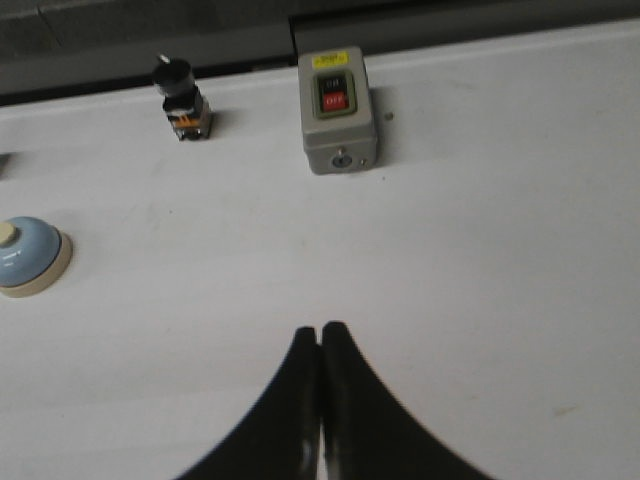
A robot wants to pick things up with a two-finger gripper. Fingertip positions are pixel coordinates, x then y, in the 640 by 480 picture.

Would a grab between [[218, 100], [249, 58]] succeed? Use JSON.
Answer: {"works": false, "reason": "misses"}

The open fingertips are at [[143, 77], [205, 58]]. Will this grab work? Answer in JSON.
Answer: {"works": false, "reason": "misses"}

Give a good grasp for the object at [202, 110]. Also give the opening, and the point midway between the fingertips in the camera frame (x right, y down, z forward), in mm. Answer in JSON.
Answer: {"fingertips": [[148, 100], [208, 77]], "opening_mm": 56, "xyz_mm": [-121, -122, 433]}

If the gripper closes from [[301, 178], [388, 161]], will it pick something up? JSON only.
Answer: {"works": false, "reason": "misses"}

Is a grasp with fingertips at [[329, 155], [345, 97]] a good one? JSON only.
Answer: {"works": false, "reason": "too_narrow"}

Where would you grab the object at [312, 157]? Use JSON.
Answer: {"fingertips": [[292, 119], [382, 108]]}

